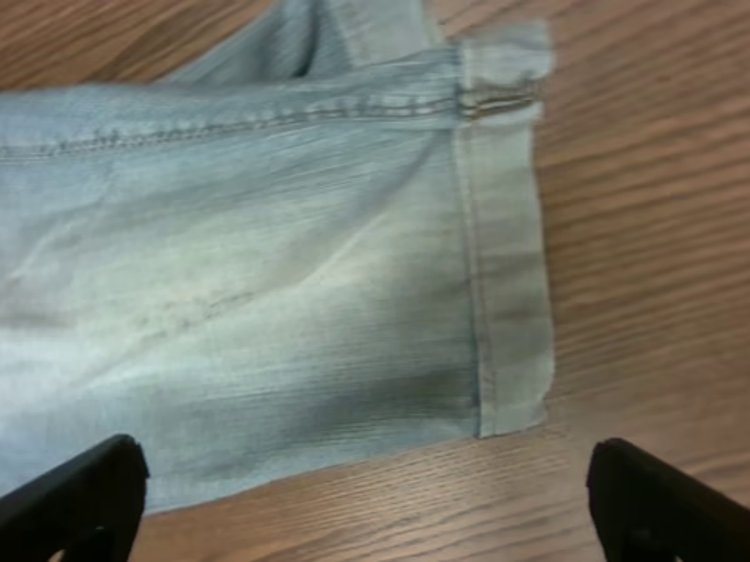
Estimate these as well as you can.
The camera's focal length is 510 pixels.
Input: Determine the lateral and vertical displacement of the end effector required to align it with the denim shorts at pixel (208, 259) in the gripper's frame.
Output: left: 0.080 m and down: 0.026 m
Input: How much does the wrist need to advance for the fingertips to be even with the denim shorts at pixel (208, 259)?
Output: around 0.163 m
